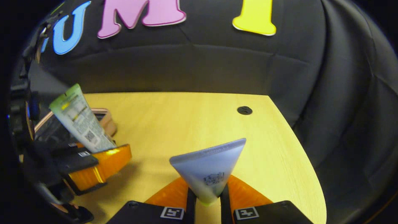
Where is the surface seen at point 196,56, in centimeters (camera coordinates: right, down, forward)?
(-1.2, -22.3, 44.3)

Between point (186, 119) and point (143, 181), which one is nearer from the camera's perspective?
point (143, 181)

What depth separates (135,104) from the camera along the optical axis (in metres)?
0.505

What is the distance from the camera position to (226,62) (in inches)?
17.93

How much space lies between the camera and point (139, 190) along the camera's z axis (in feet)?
0.685

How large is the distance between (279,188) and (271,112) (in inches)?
12.12

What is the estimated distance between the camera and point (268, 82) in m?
0.495

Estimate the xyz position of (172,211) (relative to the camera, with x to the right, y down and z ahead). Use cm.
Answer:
(-1.8, 6.9, 6.1)

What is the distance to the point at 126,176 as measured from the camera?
9.26 inches

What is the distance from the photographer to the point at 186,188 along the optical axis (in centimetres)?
10.1

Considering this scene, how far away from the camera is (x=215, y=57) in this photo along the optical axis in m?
0.442

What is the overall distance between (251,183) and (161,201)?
0.696 feet

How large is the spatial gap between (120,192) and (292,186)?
0.365 metres

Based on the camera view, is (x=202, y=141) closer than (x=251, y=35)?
Yes

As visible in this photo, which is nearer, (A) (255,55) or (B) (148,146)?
(B) (148,146)

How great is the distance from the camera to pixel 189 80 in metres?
0.518

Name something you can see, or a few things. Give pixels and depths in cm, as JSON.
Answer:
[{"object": "pale tube", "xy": [209, 170], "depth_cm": 7.6}]

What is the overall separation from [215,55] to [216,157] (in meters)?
0.447
